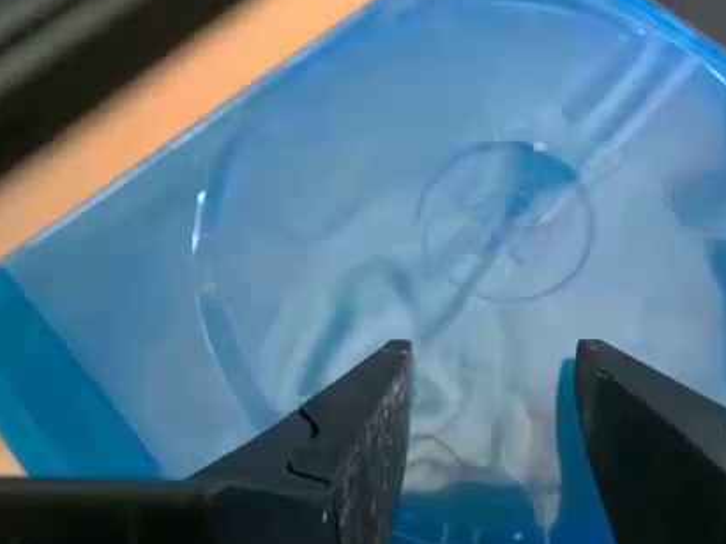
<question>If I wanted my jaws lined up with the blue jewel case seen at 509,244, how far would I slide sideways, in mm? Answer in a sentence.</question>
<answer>Laterally, the blue jewel case seen at 509,244 lies away from the gripper tips by 9 mm to the right.</answer>
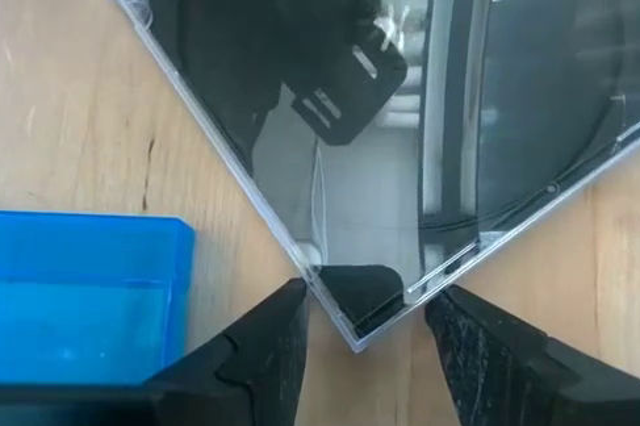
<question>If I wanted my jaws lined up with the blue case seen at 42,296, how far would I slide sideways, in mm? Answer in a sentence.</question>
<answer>Laterally, the blue case seen at 42,296 lies away from the gripper tips by 79 mm to the left.</answer>
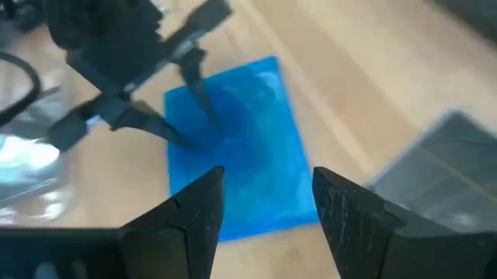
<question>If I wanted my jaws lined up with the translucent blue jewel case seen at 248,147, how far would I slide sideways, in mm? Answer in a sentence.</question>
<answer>Laterally, the translucent blue jewel case seen at 248,147 lies away from the gripper tips by 11 mm to the left.</answer>
